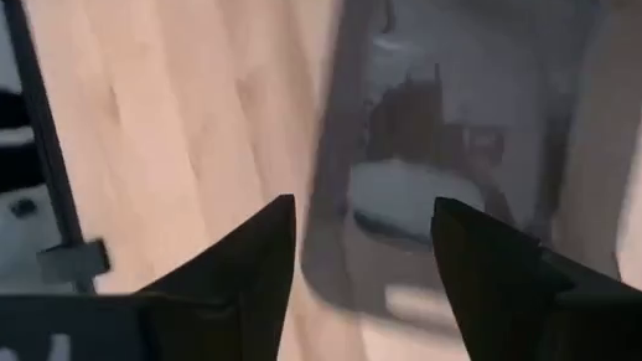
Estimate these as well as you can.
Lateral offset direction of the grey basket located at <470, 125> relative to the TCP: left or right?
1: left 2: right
2
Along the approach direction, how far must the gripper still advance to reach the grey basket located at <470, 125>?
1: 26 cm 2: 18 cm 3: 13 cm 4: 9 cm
3
